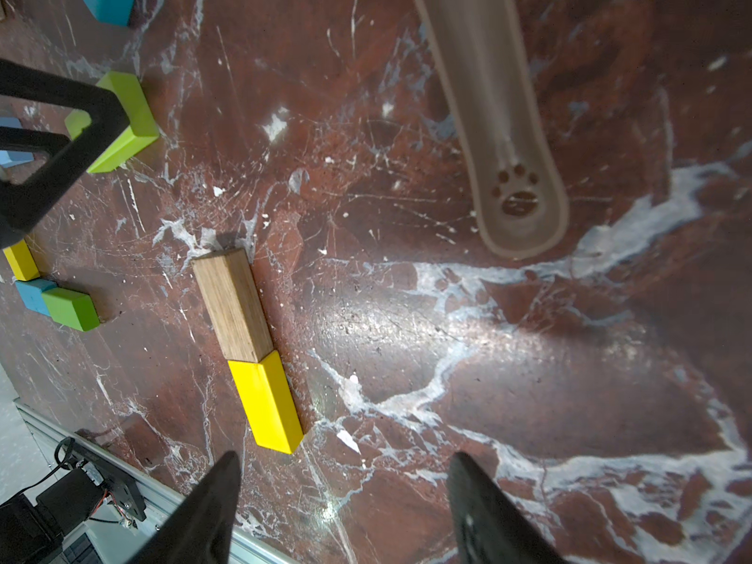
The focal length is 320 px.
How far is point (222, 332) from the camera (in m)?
0.185
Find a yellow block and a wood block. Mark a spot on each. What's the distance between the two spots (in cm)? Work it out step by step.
Yellow block: pixel (261, 380), depth: about 18.3 cm
Wood block: pixel (223, 275), depth: about 16.7 cm
Gap in the image plane: about 5.9 cm
Depth gap = 18.3 - 16.7 = 1.6 cm
Total distance = sqrt(gap in the image plane^2 + depth gap^2) = sqrt(5.9^2 + 1.6^2) = 6.1 cm
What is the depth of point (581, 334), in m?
0.111
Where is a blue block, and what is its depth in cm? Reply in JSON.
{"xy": [35, 286], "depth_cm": 30.9}
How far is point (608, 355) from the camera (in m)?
0.109
